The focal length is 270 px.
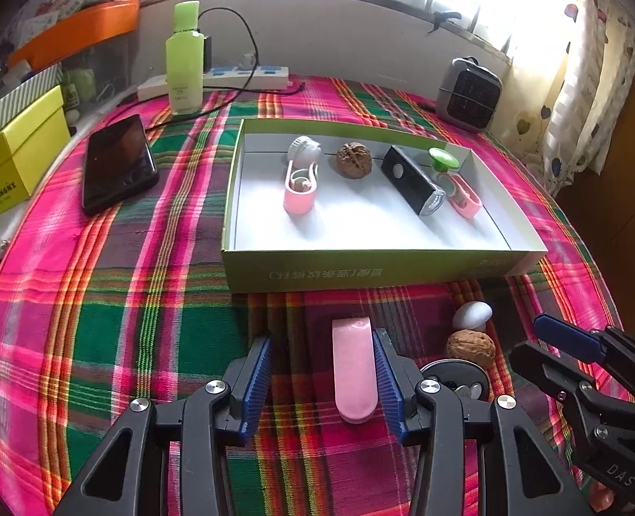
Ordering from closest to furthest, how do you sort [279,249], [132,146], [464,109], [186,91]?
[279,249] → [132,146] → [186,91] → [464,109]

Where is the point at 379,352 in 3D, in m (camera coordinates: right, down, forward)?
(0.025, 0.037, 0.098)

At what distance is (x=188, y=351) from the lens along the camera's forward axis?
116 millimetres

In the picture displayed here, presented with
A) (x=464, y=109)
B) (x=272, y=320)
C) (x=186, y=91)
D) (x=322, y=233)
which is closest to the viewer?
(x=272, y=320)

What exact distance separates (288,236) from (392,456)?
0.458 feet

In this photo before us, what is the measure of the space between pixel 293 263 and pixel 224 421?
7.5cm

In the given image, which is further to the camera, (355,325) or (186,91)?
(186,91)

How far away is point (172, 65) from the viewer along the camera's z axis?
0.710ft

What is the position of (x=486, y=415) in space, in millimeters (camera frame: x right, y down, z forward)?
(54, 49, 60)

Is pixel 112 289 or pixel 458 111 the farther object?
pixel 458 111

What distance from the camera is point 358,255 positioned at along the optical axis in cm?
12.3

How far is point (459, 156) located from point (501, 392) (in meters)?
0.240

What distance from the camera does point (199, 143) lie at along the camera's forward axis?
227 millimetres

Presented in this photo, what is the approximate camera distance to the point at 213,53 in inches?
16.37

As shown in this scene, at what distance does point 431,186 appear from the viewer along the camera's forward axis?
184 millimetres

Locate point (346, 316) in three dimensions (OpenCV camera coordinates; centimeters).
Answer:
(1.6, 3.2, 14.2)

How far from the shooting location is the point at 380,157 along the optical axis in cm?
24.3

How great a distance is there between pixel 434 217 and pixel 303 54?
503 mm

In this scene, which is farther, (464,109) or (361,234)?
(464,109)

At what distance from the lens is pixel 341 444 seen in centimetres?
10.0

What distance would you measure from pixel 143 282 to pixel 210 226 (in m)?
0.057

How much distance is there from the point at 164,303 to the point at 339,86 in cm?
46.0

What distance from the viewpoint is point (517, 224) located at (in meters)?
0.193
